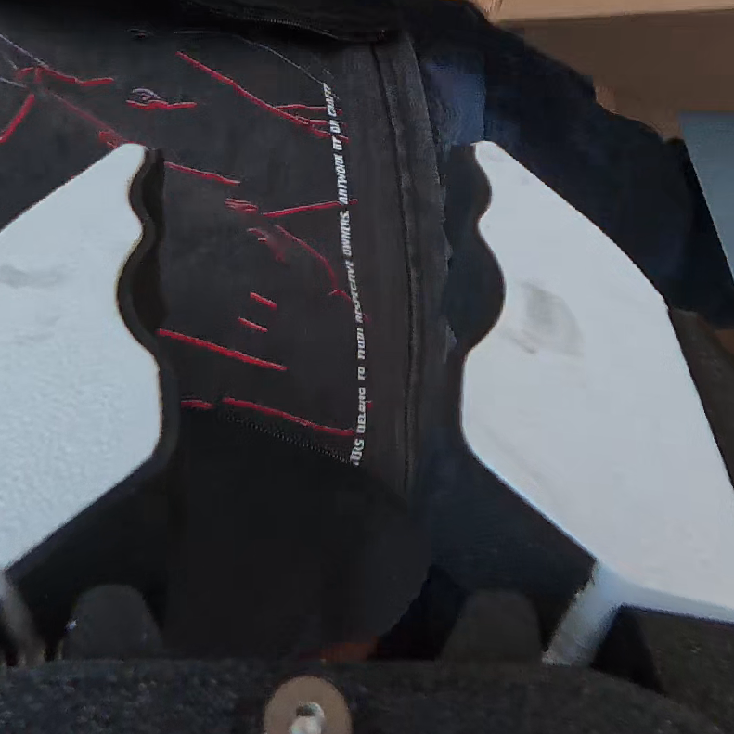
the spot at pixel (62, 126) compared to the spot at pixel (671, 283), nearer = The spot at pixel (62, 126).
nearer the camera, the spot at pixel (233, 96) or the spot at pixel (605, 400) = The spot at pixel (605, 400).
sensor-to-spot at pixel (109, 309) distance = 3.5 inches.
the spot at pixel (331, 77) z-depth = 11.6 inches.
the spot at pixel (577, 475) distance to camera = 3.0 inches.
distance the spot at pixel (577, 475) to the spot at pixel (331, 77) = 10.1 inches.
